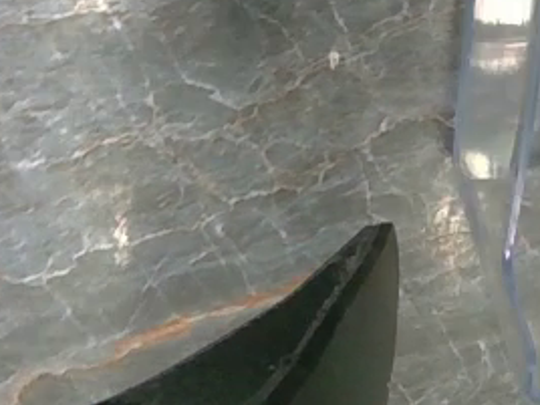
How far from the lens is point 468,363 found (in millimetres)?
248

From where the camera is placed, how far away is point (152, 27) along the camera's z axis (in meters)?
0.170

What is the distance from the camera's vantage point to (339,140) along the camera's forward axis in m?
0.190

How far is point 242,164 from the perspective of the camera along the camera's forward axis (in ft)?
0.632

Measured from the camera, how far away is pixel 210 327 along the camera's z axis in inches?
8.89

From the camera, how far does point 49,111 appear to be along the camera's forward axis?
181 mm

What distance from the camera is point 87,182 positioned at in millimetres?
193

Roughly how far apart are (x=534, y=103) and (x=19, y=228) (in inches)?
4.36

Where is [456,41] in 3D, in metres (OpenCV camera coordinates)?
(0.037, -0.033, 0.174)

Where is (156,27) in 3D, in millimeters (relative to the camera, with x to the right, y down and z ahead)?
(-20, -32, 170)

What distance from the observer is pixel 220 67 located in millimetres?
176

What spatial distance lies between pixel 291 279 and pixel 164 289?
0.093 ft

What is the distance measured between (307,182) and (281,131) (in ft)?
0.051

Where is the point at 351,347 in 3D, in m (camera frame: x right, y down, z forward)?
(0.009, 0.017, 0.103)

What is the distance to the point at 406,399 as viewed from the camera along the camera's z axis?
0.837 feet

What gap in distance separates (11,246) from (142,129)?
4.0 centimetres

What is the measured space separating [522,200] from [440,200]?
0.021 metres
